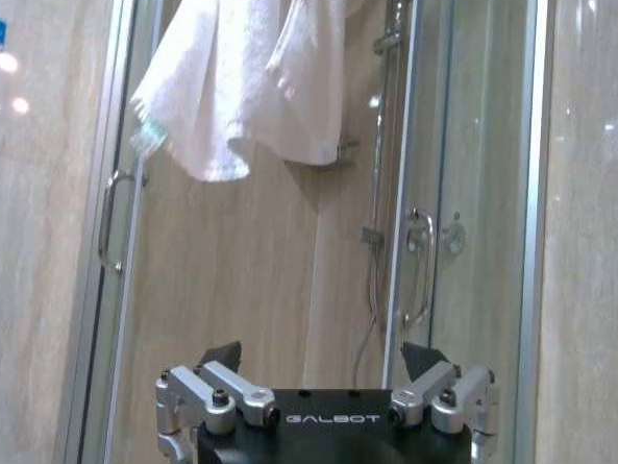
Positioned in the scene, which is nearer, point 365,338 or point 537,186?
point 537,186

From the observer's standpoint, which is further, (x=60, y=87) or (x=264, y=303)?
(x=264, y=303)

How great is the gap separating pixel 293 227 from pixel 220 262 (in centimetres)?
34.2

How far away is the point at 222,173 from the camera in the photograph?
536mm

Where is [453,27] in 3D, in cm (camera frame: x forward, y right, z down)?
(60.9, 25.8, -27.3)

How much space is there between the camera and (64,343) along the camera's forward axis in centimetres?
95.8

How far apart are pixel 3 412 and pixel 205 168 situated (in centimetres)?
85.9

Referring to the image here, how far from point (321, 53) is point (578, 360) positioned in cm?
69.3

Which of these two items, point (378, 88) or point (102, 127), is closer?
point (102, 127)

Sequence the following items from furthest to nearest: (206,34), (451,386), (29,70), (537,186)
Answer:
1. (29,70)
2. (537,186)
3. (206,34)
4. (451,386)

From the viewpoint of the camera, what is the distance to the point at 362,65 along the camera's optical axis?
1434mm

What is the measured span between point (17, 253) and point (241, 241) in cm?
67.2

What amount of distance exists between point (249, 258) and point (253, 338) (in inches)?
9.41

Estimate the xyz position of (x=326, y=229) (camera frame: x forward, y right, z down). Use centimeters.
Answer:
(148.2, 7.6, -0.7)

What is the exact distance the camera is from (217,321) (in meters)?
1.251

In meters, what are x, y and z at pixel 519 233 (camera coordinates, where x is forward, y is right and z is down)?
(0.797, 0.493, 0.002)

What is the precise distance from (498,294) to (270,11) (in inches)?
28.24

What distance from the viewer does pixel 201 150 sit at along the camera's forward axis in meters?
0.527

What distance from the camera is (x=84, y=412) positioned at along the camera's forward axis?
673 millimetres

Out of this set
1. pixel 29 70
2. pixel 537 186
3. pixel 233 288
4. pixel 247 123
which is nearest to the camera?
pixel 247 123

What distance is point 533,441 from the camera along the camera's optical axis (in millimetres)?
737

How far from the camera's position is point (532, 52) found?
82.6 centimetres

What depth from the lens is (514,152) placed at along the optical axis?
0.839 meters
